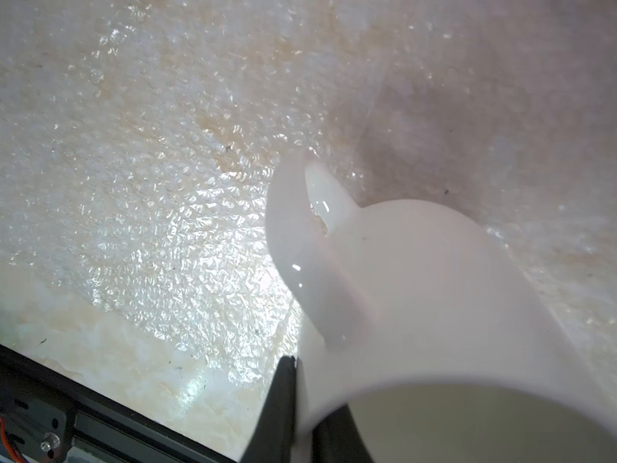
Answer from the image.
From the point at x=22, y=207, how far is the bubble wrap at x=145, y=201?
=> about 4.2 inches
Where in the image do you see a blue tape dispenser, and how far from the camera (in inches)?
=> blue tape dispenser not visible
